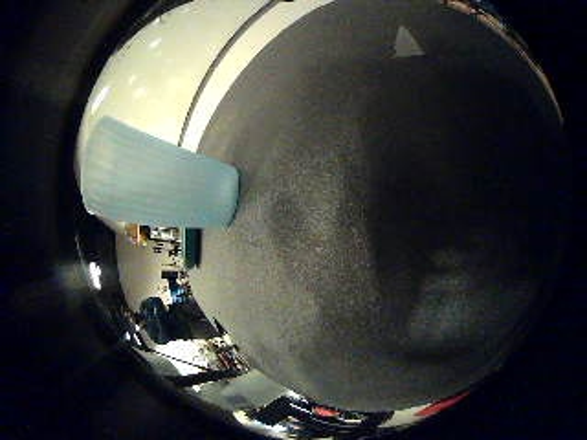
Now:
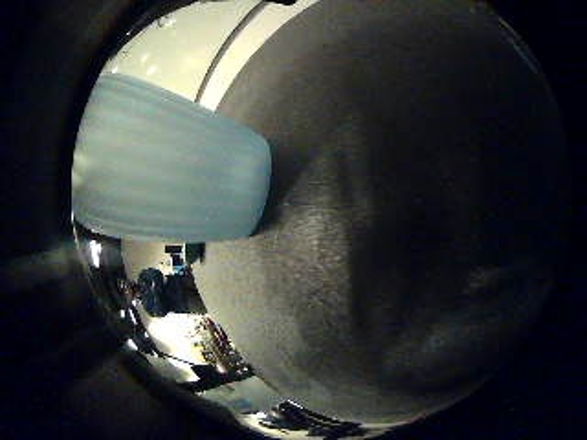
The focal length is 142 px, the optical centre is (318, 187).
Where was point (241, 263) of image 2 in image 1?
[222, 244]
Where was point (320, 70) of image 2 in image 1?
[256, 124]
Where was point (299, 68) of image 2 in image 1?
[249, 120]
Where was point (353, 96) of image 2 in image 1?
[263, 144]
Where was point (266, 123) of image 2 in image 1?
[233, 159]
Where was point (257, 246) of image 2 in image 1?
[229, 229]
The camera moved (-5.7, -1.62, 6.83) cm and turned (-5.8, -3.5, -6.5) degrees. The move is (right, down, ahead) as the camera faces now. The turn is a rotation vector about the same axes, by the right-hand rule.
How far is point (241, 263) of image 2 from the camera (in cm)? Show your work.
Match in image 1: (222, 244)
Lens distortion: too large to triangulate
Depth ≈ 9.4 cm
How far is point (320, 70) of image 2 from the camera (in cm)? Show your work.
Match in image 1: (256, 124)
Lens distortion: too large to triangulate
Depth ≈ 8.3 cm
